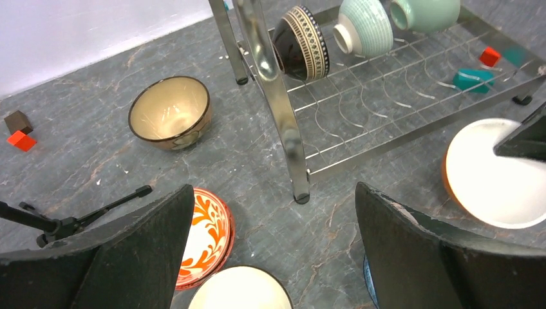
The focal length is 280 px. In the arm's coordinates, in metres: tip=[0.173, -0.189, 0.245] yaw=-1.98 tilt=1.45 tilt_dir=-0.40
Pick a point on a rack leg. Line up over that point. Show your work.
Rack leg: at (251, 18)
Going straight down, the gripper lands at: (296, 270)
Error right in the image ≈ -0.015 m
Error up in the image ≈ 0.134 m
Image right, in the arm's axes = (cos(yaw), sin(yaw)) = (cos(-1.98), sin(-1.98)) = (-0.398, -0.917)
Image up, in the arm's axes = (-sin(yaw), cos(yaw)) = (0.917, -0.398)
Move = error right × image right + error up × image up = -0.015 × (-0.398, -0.917) + 0.134 × (0.917, -0.398) = (0.129, -0.040) m
New position = tip + move = (0.173, -0.189) + (0.129, -0.040) = (0.302, -0.229) m
Distance to move = √(0.129² + (-0.040)²) = 0.135 m
Lined up to begin with (within 0.02 m)? 0.135 ≥ 0.02, so no
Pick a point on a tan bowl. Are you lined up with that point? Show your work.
Tan bowl: at (171, 111)
Going straight down, the gripper lands at: (296, 270)
Error right in the image ≈ -0.200 m
Error up in the image ≈ 0.255 m
Image right, in the arm's axes = (cos(yaw), sin(yaw)) = (cos(-1.98), sin(-1.98)) = (-0.398, -0.917)
Image up, in the arm's axes = (-sin(yaw), cos(yaw)) = (0.917, -0.398)
Move = error right × image right + error up × image up = -0.200 × (-0.398, -0.917) + 0.255 × (0.917, -0.398) = (0.313, 0.082) m
New position = tip + move = (0.173, -0.189) + (0.313, 0.082) = (0.486, -0.107) m
Distance to move = √(0.313² + 0.082²) = 0.324 m
Lined up (within 0.02 m)? 0.324 ≥ 0.02, so no
